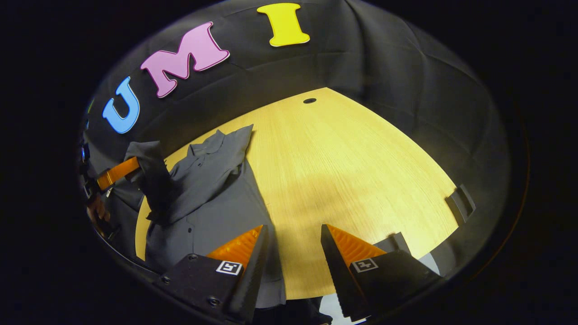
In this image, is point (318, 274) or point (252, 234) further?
point (318, 274)

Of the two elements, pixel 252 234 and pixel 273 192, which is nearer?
pixel 252 234

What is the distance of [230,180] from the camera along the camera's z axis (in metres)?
0.32

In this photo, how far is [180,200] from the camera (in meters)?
0.33

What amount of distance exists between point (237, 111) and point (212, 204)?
0.51 meters

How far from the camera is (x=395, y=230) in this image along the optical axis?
0.15m

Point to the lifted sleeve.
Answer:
[153,178]

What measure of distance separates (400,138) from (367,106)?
429mm

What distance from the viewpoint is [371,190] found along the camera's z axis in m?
0.21

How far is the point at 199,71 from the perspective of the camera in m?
0.35

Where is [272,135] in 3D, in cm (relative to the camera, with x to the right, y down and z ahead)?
(-5.4, -10.5, 42.3)

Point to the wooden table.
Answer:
[352,167]

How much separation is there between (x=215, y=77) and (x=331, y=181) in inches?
22.87

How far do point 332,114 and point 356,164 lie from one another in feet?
0.74

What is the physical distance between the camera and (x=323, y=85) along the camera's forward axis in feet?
1.93

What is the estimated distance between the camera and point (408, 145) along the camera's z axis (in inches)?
9.43

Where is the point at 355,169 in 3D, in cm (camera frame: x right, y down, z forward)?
(12.3, 0.8, 25.2)

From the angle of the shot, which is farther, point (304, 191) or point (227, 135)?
point (227, 135)

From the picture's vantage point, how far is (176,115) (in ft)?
1.55
